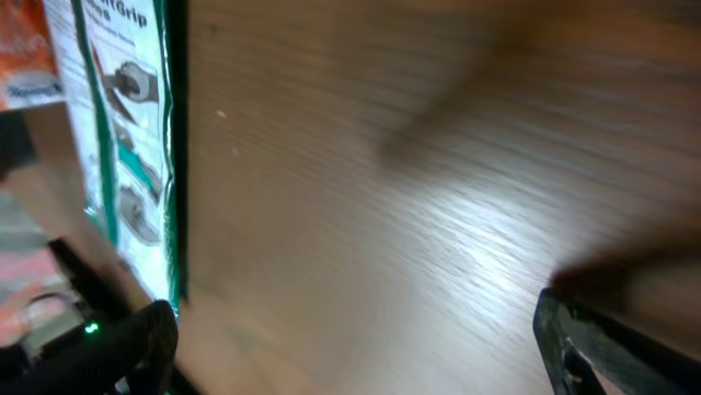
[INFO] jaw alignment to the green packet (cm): left 11.5 / up 7.0
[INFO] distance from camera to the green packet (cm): 17.0
